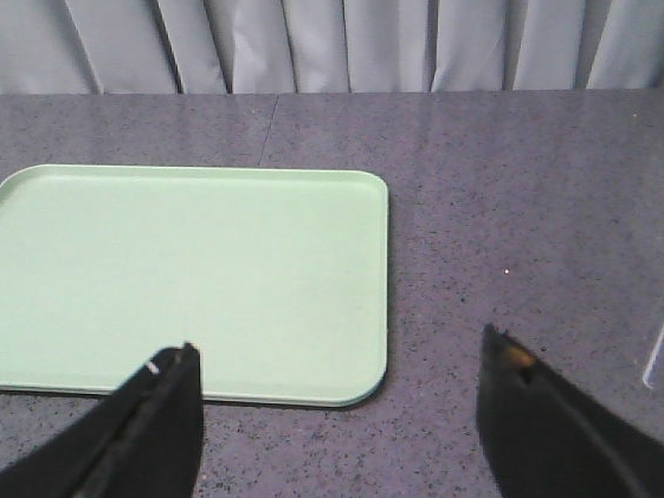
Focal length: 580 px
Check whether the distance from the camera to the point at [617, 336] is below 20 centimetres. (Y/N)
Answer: N.
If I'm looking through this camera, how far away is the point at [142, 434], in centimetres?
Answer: 8.6
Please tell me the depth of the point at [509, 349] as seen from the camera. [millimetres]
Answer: 106
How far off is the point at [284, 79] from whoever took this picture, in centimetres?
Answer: 73.4
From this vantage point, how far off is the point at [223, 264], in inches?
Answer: 18.9
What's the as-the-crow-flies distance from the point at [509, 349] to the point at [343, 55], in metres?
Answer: 0.661
